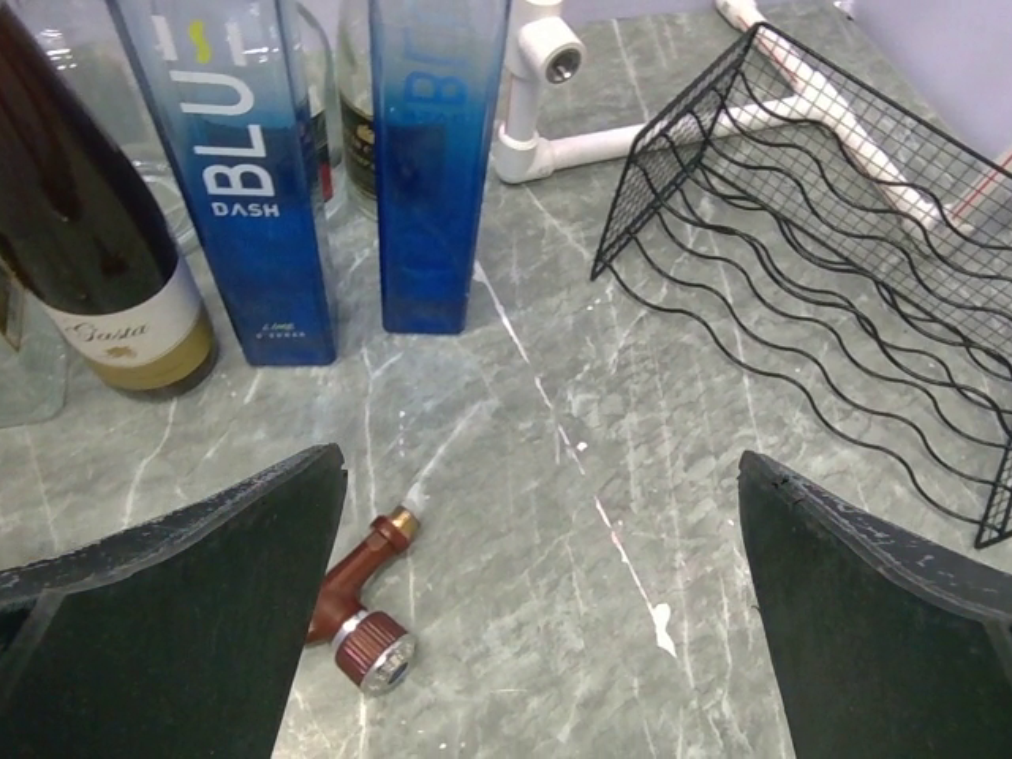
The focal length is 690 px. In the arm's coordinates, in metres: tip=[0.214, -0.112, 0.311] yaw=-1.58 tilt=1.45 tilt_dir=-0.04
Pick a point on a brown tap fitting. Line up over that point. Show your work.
Brown tap fitting: pixel (370, 641)
Where the gripper would land: (447, 676)
Error right in the picture: about -0.044 m
Error up in the picture: about 0.011 m
Picture right, in the arm's axes = (cos(yaw), sin(yaw)) = (cos(-1.58), sin(-1.58)) = (-0.009, -1.000)
Picture up, in the arm's axes = (-sin(yaw), cos(yaw)) = (1.000, -0.009)
Move = error right * picture right + error up * picture up = -0.044 * (-0.009, -1.000) + 0.011 * (1.000, -0.009) = (0.011, 0.044) m
Target = tip + move = (0.214, -0.112) + (0.011, 0.044) = (0.225, -0.068) m
Distance to move = sqrt(0.011^2 + 0.044^2) = 0.045 m
Lined up before the move (within 0.02 m)? 0.045 >= 0.02, so no
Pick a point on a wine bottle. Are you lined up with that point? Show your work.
Wine bottle: pixel (64, 198)
Where the gripper would land: (447, 676)
Error right in the picture: about -0.201 m
Error up in the picture: about 0.167 m
Picture right, in the arm's axes = (cos(yaw), sin(yaw)) = (cos(-1.58), sin(-1.58)) = (-0.009, -1.000)
Picture up, in the arm's axes = (-sin(yaw), cos(yaw)) = (1.000, -0.009)
Move = error right * picture right + error up * picture up = -0.201 * (-0.009, -1.000) + 0.167 * (1.000, -0.009) = (0.169, 0.199) m
Target = tip + move = (0.214, -0.112) + (0.169, 0.199) = (0.383, 0.087) m
Distance to move = sqrt(0.169^2 + 0.199^2) = 0.261 m
Lined up (within 0.02 m)? 0.261 >= 0.02, so no
